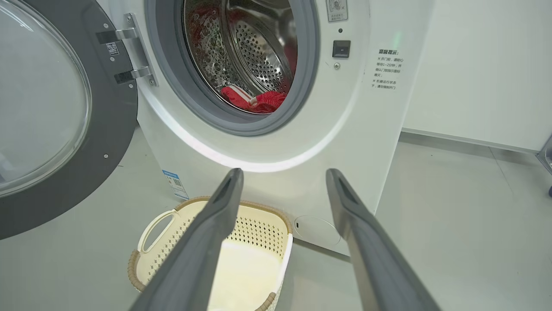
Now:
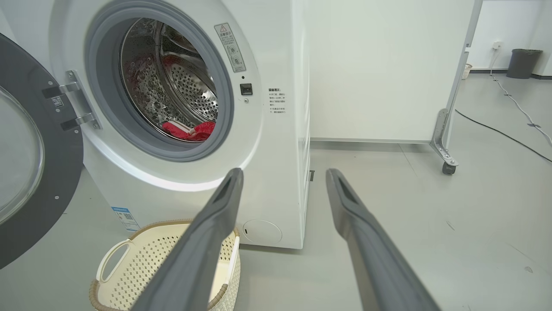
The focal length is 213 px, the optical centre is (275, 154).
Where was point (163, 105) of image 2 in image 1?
[223, 68]
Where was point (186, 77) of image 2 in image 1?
[250, 38]
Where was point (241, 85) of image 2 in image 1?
[335, 43]
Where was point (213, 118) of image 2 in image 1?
[273, 88]
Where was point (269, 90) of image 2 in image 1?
[379, 51]
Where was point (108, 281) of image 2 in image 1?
[148, 252]
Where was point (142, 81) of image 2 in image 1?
[204, 37]
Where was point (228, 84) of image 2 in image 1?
[316, 40]
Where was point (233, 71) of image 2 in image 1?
[328, 20]
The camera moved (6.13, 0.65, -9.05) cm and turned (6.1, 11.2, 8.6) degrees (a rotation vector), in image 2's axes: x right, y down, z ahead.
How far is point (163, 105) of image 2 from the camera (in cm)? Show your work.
Match in image 1: (223, 68)
Lens distortion: small
With the camera's turn undone = (223, 68) rotated by (-6.1, -11.2, -8.6) degrees = (167, 100)
Disparity in y = 100 - 105 = -5 px, too small to triangulate
Depth by eye ~ 69.9 cm
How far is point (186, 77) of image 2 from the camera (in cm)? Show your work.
Match in image 1: (250, 38)
Lens distortion: small
With the camera's turn undone = (250, 38) rotated by (-6.1, -11.2, -8.6) degrees = (193, 69)
Disparity in y = 69 - 77 = -8 px, too small to triangulate
Depth by eye ~ 72.8 cm
